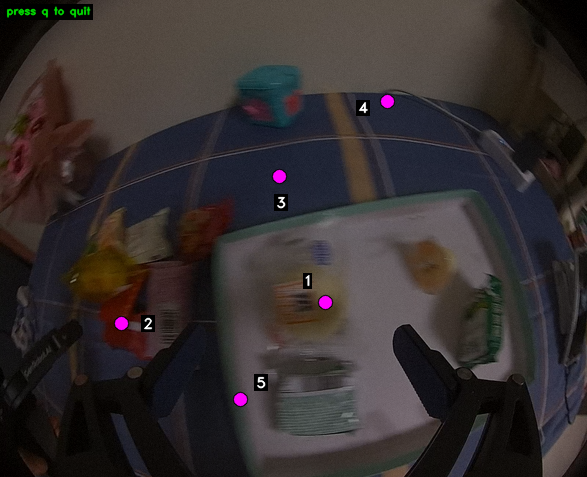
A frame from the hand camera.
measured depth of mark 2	17.9 centimetres.
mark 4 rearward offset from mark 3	5.5 centimetres.
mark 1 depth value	15.5 centimetres.
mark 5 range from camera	15.7 centimetres.
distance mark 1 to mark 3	16.9 centimetres.
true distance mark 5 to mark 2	15.1 centimetres.
